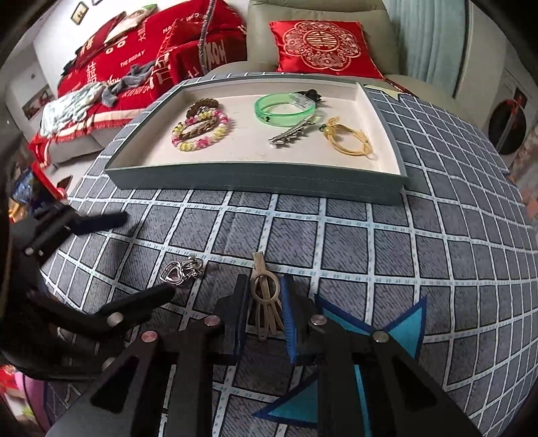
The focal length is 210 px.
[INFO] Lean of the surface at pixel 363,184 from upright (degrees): 2
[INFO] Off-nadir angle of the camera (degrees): 34
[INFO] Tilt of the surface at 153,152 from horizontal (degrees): 2
